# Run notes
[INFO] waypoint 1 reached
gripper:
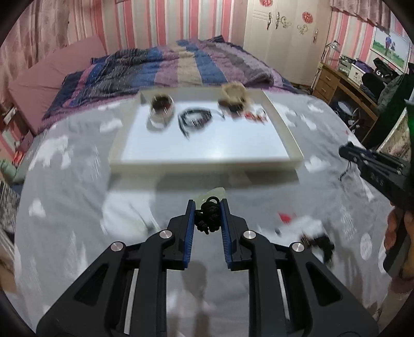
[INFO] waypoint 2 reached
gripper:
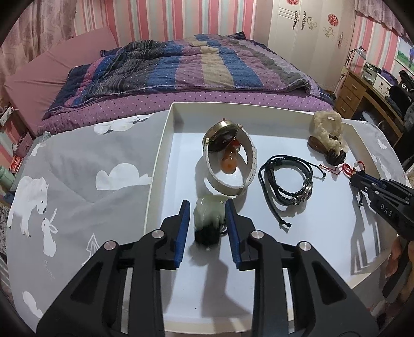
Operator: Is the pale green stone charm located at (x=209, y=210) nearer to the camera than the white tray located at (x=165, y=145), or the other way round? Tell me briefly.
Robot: The pale green stone charm is nearer.
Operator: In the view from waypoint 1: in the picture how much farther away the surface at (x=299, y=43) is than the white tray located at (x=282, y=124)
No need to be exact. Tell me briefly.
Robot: Around 137 centimeters deeper.
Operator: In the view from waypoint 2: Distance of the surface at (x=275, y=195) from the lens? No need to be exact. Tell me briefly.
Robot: That's 16 centimeters.
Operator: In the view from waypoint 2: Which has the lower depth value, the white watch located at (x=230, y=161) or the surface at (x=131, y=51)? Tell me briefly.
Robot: Pretty sure it's the white watch located at (x=230, y=161).
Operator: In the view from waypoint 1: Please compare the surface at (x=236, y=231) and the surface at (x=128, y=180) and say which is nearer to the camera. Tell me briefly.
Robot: The surface at (x=236, y=231) sits closer.
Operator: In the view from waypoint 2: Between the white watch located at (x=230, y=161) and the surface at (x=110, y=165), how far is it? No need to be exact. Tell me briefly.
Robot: It comes to 15 centimeters.
